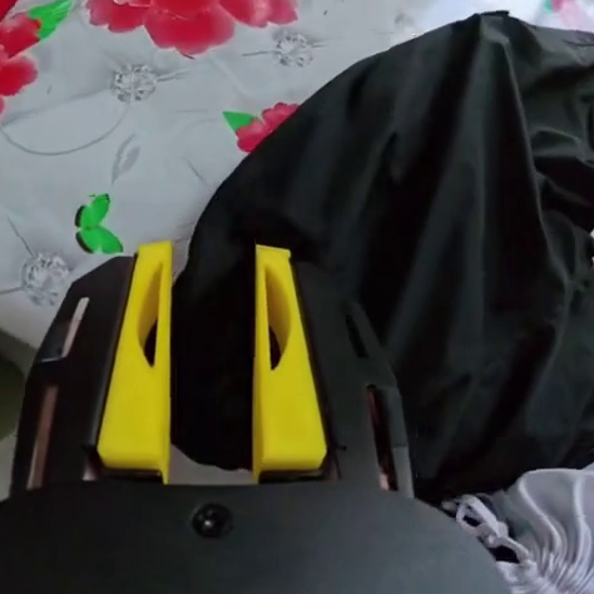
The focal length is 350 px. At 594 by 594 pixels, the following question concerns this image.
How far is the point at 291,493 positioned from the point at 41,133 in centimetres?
21.5

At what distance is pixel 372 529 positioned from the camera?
2.09 inches

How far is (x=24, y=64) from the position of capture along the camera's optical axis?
14.7cm

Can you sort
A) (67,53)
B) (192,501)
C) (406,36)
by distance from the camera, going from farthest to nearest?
(406,36), (67,53), (192,501)

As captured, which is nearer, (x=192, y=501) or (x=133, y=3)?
(x=192, y=501)

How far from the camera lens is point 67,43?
0.505ft

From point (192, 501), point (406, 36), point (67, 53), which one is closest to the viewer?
point (192, 501)

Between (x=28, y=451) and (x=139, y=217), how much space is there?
0.452ft

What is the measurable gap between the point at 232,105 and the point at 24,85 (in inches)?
5.41

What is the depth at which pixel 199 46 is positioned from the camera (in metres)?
0.177

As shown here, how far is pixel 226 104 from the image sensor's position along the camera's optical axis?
182 mm

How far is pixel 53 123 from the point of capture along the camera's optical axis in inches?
6.05

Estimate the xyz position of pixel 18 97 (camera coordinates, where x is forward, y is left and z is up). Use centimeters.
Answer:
(14.6, 16.8, 12.1)

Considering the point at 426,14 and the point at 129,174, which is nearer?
the point at 129,174

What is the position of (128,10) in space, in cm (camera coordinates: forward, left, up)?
(16.4, 10.4, 18.9)

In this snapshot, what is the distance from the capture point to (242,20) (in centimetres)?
18.3

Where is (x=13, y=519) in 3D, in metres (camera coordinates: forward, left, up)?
(0.040, 0.043, -0.040)

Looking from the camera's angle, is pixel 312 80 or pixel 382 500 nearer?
pixel 382 500

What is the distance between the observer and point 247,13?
0.603 feet

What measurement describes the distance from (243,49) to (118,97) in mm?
85

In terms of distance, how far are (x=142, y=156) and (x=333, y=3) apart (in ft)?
0.592

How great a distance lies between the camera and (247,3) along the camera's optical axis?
18.3 centimetres

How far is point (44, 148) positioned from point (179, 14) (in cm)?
12.6
